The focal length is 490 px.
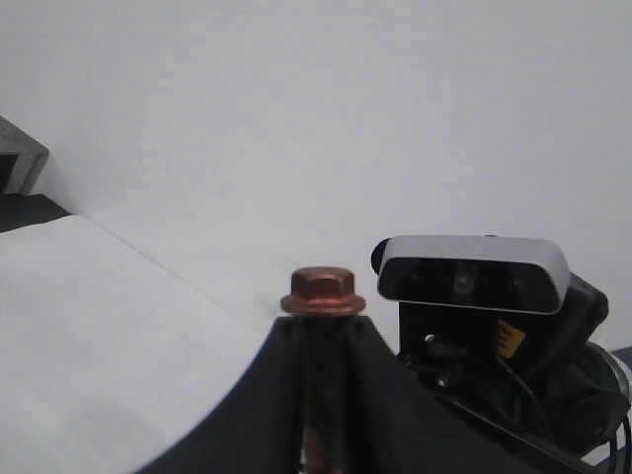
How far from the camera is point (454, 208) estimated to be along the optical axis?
656 millimetres

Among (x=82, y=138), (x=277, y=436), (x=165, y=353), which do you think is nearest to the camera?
(x=277, y=436)

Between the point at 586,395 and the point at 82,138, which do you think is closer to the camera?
the point at 586,395

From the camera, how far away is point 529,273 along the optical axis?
0.214 metres

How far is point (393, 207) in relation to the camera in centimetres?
67.1

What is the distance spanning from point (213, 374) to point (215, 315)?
138 millimetres

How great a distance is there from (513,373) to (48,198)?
756mm

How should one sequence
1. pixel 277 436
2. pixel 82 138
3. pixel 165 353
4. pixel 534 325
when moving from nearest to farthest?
pixel 277 436 < pixel 534 325 < pixel 165 353 < pixel 82 138

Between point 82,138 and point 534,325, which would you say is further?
point 82,138

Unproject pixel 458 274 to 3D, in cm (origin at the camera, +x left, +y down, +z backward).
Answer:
(-6.7, 2.7, -23.0)

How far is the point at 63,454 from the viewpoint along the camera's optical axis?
16.13 inches

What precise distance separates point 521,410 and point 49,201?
76.0 cm

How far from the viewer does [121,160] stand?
739 millimetres

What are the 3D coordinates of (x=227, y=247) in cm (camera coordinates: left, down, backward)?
(13.4, 4.7, -73.0)

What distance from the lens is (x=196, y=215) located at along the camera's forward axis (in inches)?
28.85

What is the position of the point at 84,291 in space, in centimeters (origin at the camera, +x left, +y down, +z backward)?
(29.0, 9.5, -61.4)

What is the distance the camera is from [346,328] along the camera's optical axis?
107 mm

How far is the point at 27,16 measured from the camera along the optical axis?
0.724m

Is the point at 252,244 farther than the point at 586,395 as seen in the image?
Yes

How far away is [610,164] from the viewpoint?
0.608 meters

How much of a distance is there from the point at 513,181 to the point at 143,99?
1.732ft

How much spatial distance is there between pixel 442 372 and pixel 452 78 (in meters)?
0.498
